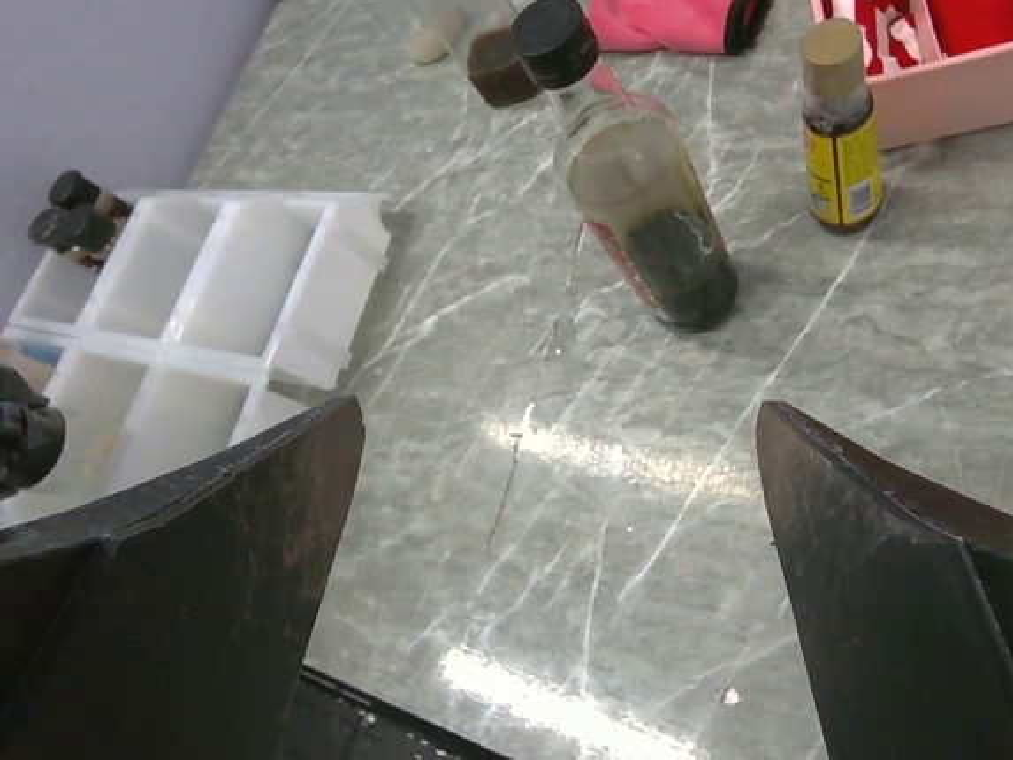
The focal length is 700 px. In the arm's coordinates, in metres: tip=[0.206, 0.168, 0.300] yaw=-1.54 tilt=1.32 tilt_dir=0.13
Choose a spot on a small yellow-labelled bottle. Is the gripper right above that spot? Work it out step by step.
Small yellow-labelled bottle: pixel (840, 131)
Where the gripper would land: (777, 561)
Error right in the picture ≈ 0.072 m
Error up in the picture ≈ 0.206 m
Picture right, in the arm's axes = (cos(yaw), sin(yaw)) = (cos(-1.54), sin(-1.54)) = (0.031, -1.000)
Picture up, in the arm's axes = (-sin(yaw), cos(yaw)) = (1.000, 0.031)
Move = error right × picture right + error up × picture up = 0.072 × (0.031, -1.000) + 0.206 × (1.000, 0.031) = (0.208, -0.066) m
Goal = tip + move = (0.206, 0.168) + (0.208, -0.066) = (0.414, 0.102) m
Length of the move = √(0.208² + (-0.066)²) = 0.218 m
Lined up (within 0.02 m)? 0.218 ≥ 0.02, so no
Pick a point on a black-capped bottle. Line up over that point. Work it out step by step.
Black-capped bottle: pixel (646, 212)
Where the gripper would land: (777, 561)
Error right in the picture ≈ -0.022 m
Error up in the picture ≈ 0.149 m
Picture right, in the arm's axes = (cos(yaw), sin(yaw)) = (cos(-1.54), sin(-1.54)) = (0.031, -1.000)
Picture up, in the arm's axes = (-sin(yaw), cos(yaw)) = (1.000, 0.031)
Move = error right × picture right + error up × picture up = -0.022 × (0.031, -1.000) + 0.149 × (1.000, 0.031) = (0.148, 0.027) m
Goal = tip + move = (0.206, 0.168) + (0.148, 0.027) = (0.354, 0.195) m
Length of the move = √(0.148² + 0.027²) = 0.150 m
Lined up before the move (within 0.02 m)? 0.150 ≥ 0.02, so no
